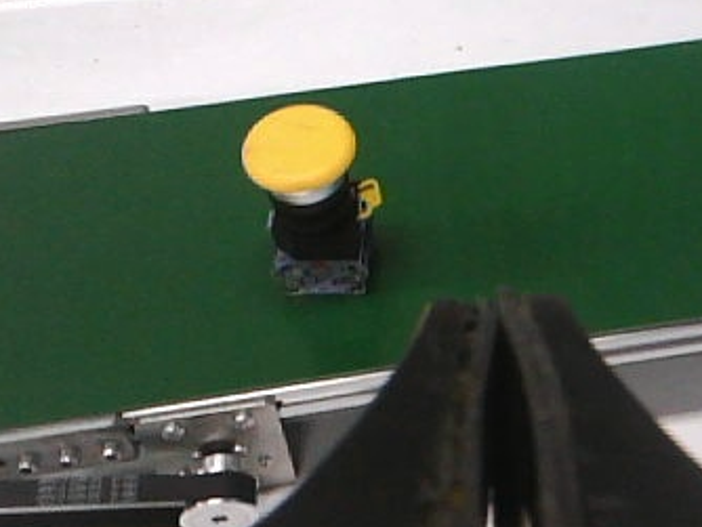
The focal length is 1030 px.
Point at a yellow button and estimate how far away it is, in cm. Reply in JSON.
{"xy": [299, 150], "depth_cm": 35.4}
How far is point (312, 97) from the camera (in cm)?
46.1
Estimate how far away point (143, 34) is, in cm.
59.3
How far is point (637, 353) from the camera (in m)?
0.386
